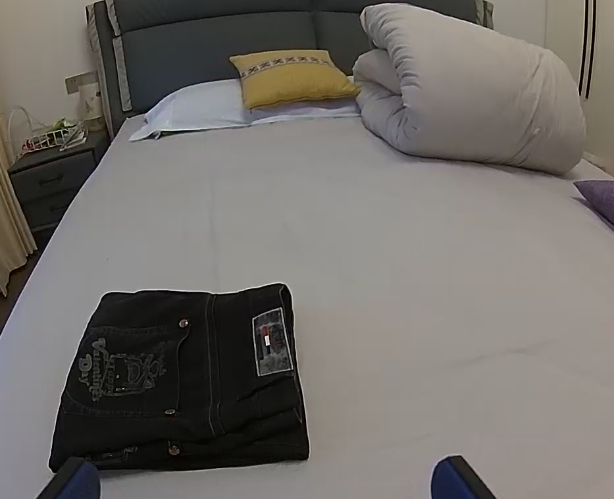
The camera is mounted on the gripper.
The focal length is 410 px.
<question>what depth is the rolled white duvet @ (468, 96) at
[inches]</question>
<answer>41.6 inches.</answer>
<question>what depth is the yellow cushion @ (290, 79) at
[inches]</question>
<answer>63.5 inches.</answer>
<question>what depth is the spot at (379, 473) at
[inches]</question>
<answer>12.9 inches.</answer>
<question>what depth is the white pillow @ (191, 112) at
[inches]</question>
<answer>61.8 inches.</answer>
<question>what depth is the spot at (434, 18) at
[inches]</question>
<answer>44.7 inches.</answer>
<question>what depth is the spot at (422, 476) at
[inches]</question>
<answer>12.8 inches.</answer>
